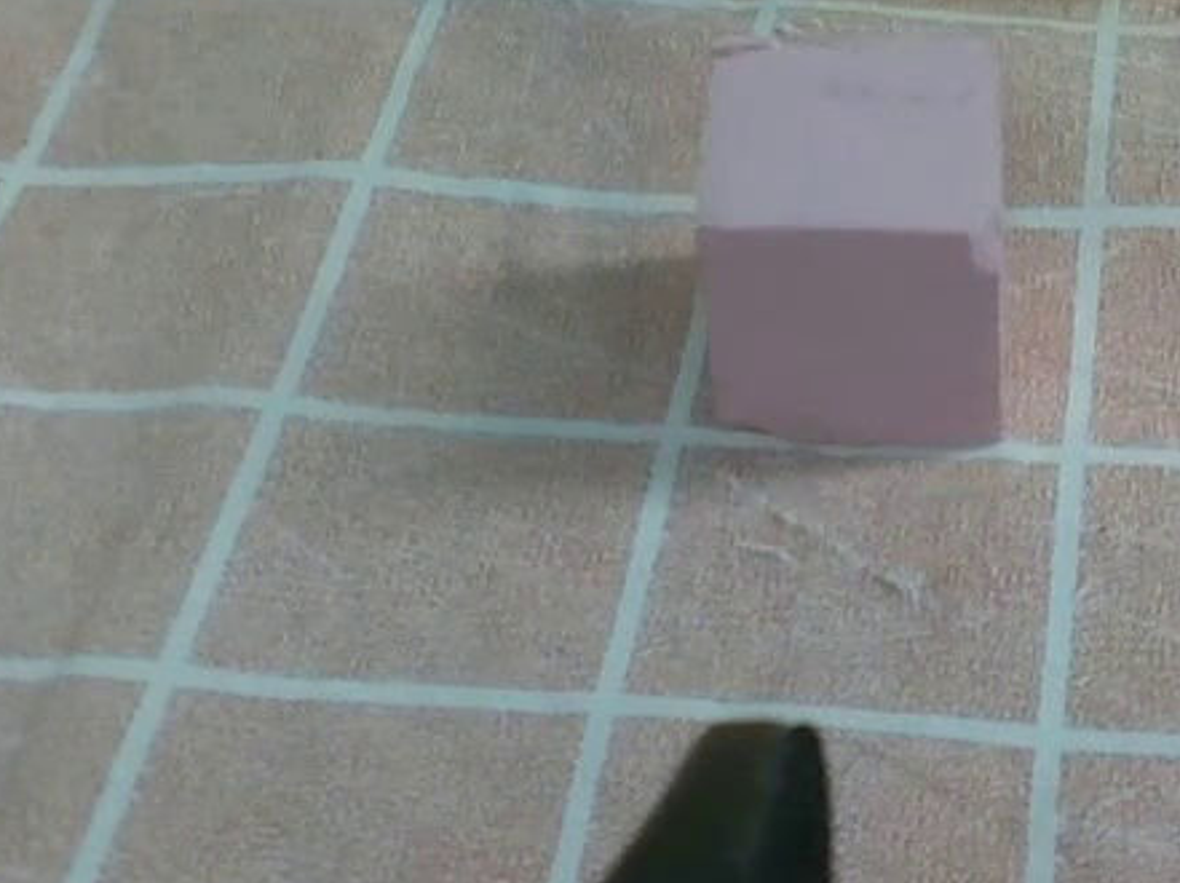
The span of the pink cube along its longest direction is 47 mm.
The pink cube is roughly 34 mm across.
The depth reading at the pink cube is 265 mm.
